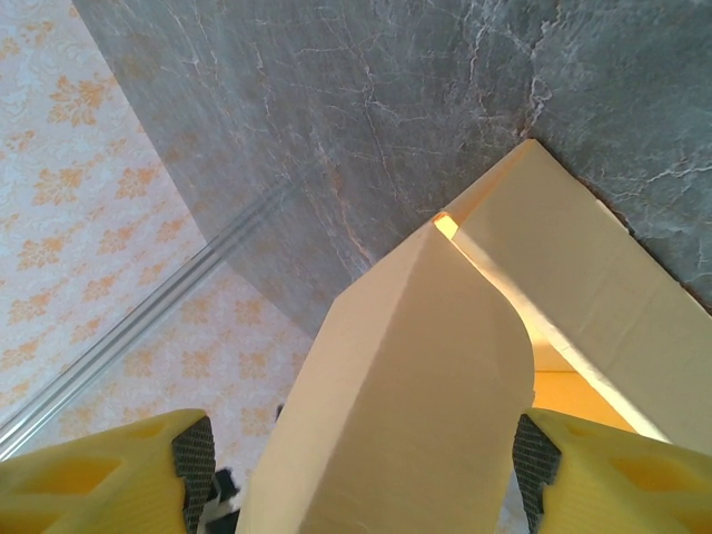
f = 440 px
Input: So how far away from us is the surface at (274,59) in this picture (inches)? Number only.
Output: 7.4
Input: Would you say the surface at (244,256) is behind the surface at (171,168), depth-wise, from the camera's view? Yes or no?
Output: yes
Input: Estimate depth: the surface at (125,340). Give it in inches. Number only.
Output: 28.2
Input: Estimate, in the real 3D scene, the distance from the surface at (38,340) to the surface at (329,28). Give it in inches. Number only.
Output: 24.7
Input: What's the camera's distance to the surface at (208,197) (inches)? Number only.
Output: 18.6
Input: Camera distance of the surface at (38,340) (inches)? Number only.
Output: 22.7
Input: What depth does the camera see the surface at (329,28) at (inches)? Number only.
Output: 5.9
